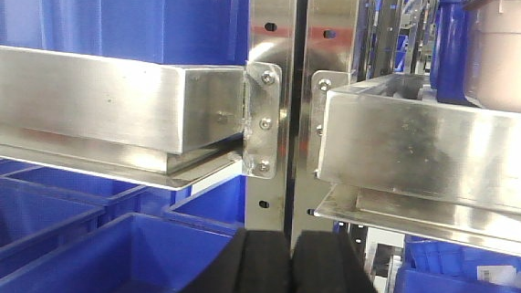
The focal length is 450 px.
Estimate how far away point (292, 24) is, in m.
0.446
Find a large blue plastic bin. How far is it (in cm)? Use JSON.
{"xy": [119, 201], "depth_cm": 99.7}
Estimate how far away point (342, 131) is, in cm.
33.6
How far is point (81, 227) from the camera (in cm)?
93.1
